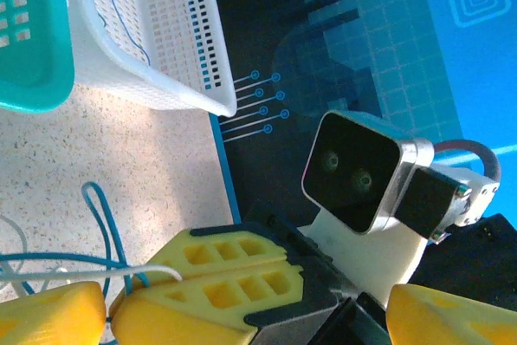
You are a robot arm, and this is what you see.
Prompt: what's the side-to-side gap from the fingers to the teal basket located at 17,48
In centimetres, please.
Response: 13 cm left, roughly.

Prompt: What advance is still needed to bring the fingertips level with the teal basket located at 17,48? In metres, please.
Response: Roughly 0.13 m.

